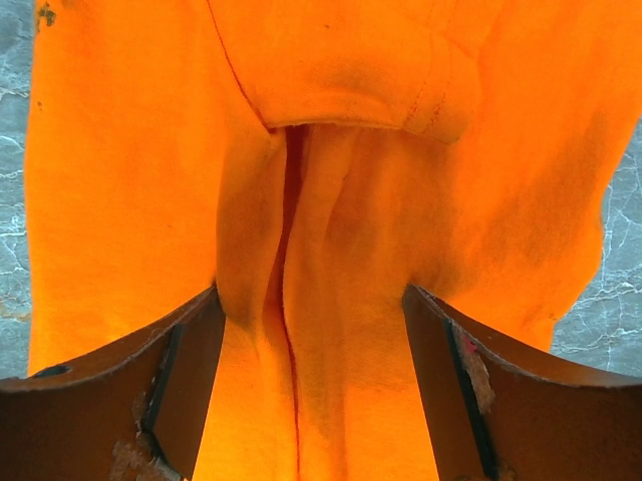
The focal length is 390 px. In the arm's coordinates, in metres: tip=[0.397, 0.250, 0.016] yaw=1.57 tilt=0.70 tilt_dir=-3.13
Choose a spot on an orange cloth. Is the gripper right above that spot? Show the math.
Orange cloth: pixel (324, 154)
Where the gripper would land: (314, 296)
Error right in the picture ≈ 0.004 m
Error up in the picture ≈ 0.052 m
Picture right, in the arm's axes = (cos(yaw), sin(yaw)) = (cos(1.57), sin(1.57)) = (0.001, 1.000)
Picture up, in the arm's axes = (-sin(yaw), cos(yaw)) = (-1.000, 0.001)
Move = error right * picture right + error up * picture up = 0.004 * (0.001, 1.000) + 0.052 * (-1.000, 0.001) = (-0.052, 0.004) m
New position = tip + move = (0.397, 0.250) + (-0.052, 0.004) = (0.345, 0.254) m
Distance to move = sqrt((-0.052)^2 + 0.004^2) = 0.052 m
Lined up (within 0.02 m)? 0.052 >= 0.02, so no
